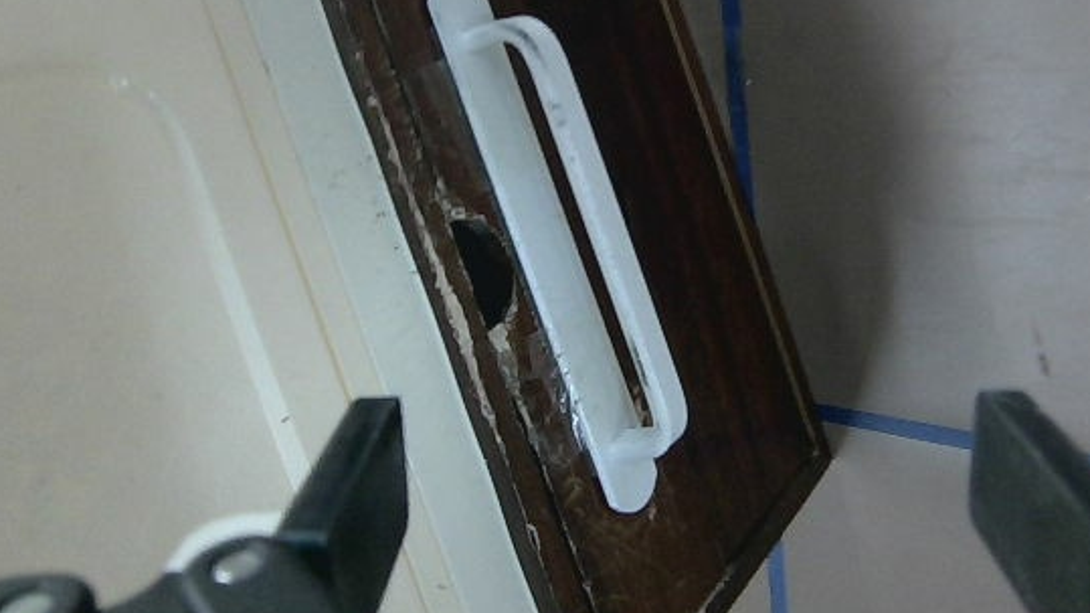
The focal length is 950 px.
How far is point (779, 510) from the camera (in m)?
0.434
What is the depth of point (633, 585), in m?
0.346
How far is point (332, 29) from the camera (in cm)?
29.7
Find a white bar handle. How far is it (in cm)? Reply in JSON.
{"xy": [623, 446], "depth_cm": 33.9}
